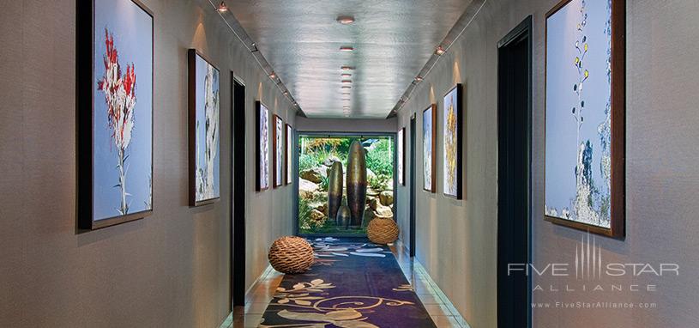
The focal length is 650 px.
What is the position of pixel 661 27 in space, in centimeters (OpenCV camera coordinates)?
(103, -45, 214)

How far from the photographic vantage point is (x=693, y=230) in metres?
1.94

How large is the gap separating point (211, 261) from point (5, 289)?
3273 millimetres

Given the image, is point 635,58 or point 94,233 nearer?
point 635,58

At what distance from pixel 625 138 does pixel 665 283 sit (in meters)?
0.57

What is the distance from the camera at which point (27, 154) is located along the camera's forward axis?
86.0 inches

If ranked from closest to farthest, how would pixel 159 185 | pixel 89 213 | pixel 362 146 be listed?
pixel 89 213
pixel 159 185
pixel 362 146

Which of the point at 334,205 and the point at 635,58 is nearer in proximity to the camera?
the point at 635,58

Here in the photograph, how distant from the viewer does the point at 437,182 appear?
24.7ft

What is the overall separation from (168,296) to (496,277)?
2.22m

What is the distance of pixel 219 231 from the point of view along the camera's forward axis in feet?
18.2

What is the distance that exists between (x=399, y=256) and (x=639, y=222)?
341 inches

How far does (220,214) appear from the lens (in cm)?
560

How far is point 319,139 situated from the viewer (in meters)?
14.2

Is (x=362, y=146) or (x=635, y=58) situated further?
(x=362, y=146)

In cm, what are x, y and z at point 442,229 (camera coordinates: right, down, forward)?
(104, 73, 726)

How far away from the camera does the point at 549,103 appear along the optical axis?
10.8 ft

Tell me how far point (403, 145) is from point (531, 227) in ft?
27.4

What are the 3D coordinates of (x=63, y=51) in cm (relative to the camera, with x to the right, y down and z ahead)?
(-108, -42, 245)

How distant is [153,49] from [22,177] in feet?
5.19

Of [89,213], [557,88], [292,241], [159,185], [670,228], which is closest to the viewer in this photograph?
[670,228]

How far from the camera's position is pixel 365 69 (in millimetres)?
7492

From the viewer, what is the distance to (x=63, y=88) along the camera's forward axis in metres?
2.44
